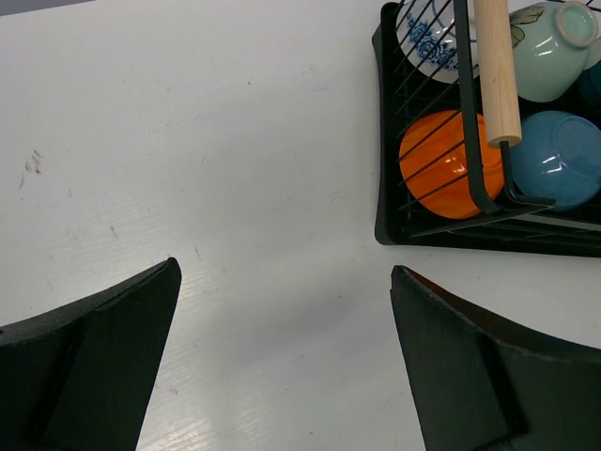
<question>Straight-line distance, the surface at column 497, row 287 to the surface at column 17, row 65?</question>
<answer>59.9 centimeters</answer>
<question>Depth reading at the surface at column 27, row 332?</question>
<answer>7.7 centimeters</answer>
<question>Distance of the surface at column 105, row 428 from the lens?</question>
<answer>9.5 centimeters</answer>
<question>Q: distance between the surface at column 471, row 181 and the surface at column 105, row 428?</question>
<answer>24.7 centimeters</answer>
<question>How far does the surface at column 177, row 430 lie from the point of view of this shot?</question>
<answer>35.4 centimeters</answer>
